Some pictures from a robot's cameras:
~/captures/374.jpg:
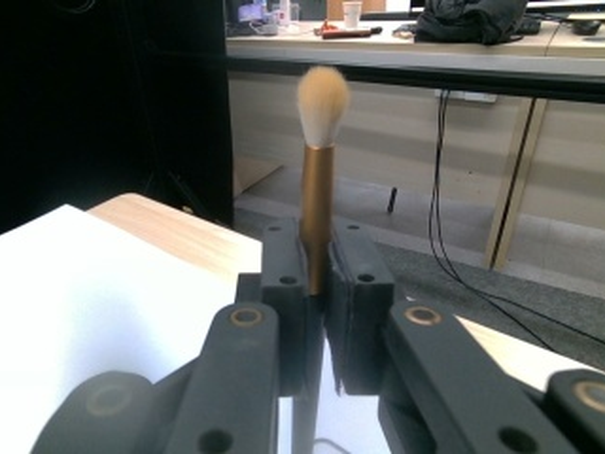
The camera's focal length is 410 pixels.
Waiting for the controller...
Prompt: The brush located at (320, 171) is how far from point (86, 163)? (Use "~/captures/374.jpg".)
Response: 1.54 m.

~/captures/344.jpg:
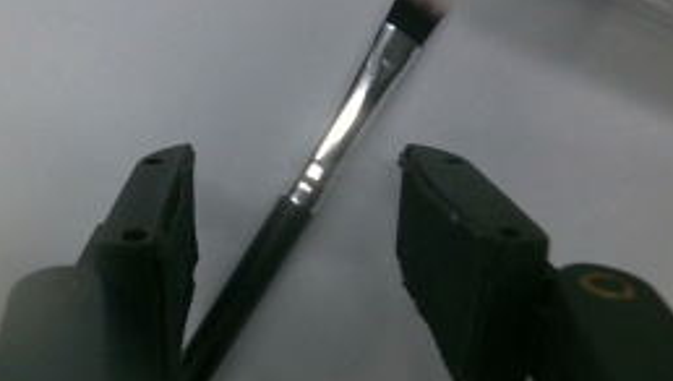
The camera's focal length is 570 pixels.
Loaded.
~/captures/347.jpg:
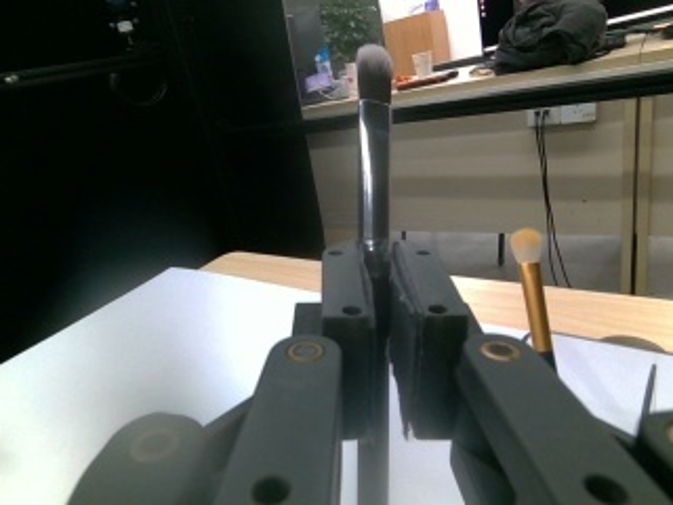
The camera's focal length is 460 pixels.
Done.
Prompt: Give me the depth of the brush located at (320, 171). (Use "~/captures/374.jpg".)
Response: 0.09 m.

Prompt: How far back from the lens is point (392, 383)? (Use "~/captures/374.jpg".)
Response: 0.08 m.

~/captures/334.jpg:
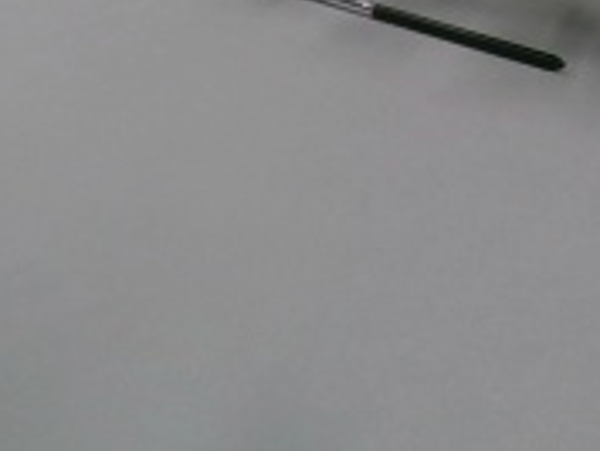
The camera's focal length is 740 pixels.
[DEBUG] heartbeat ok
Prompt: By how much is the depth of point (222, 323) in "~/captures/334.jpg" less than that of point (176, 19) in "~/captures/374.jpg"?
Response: 1.08 m.

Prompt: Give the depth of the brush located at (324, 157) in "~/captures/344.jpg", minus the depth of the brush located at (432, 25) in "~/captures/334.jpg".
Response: -0.28 m.

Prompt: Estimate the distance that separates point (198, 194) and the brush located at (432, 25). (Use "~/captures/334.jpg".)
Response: 0.20 m.

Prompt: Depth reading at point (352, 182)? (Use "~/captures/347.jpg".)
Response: 1.75 m.

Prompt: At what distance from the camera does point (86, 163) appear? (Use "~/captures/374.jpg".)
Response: 1.40 m.

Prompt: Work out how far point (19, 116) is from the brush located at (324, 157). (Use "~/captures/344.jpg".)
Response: 0.07 m.

